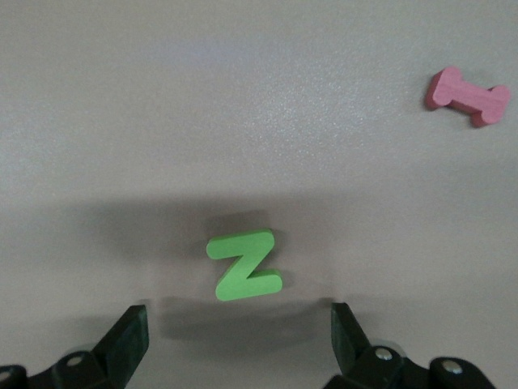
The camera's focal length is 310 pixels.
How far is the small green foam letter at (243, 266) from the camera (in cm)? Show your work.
Real span ≈ 3.0 cm
Endpoints: (238, 234), (249, 297)
Apparent span = √((249 - 238)² + (297 - 234)²) = 64 px
Distance from the camera = focal length · real span / apparent span = 310 · 3.0 / 64 = 14.5 cm
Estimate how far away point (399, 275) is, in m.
0.150
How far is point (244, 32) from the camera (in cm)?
13.9
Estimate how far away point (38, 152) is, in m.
0.144
